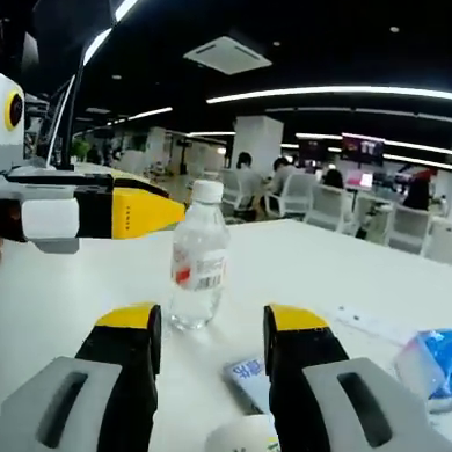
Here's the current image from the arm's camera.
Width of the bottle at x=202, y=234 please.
Just about 5.7cm.

